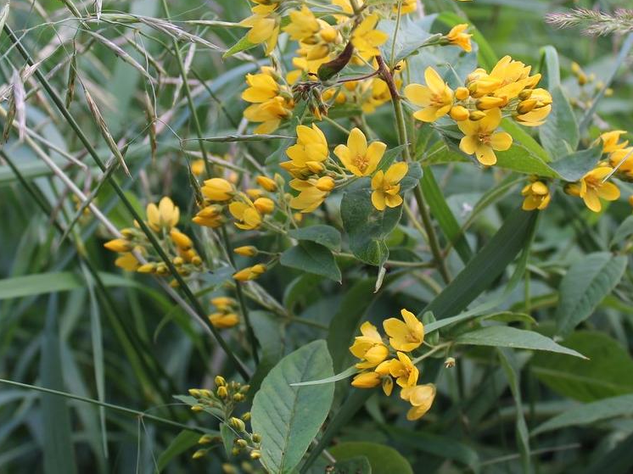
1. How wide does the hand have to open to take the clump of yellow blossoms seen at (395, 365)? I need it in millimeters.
I'd say 28 millimeters.
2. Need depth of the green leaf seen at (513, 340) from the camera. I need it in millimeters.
Close to 409 millimeters.
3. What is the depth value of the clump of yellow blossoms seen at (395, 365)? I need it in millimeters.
Estimated at 406 millimeters.
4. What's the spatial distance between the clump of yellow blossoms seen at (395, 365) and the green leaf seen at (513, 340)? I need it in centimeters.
I get 4.3 centimeters.
